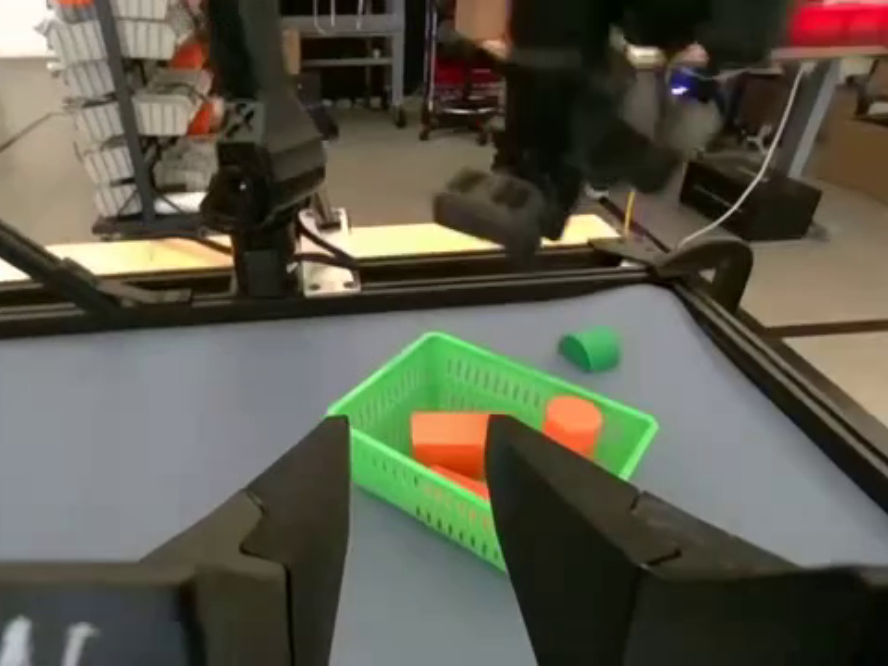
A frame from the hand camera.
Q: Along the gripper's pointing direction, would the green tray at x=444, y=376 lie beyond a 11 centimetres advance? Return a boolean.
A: true
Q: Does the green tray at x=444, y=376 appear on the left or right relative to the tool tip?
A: right
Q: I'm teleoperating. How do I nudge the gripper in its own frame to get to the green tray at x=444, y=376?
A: 4.5 centimetres right, 11.0 centimetres down, 26.8 centimetres forward
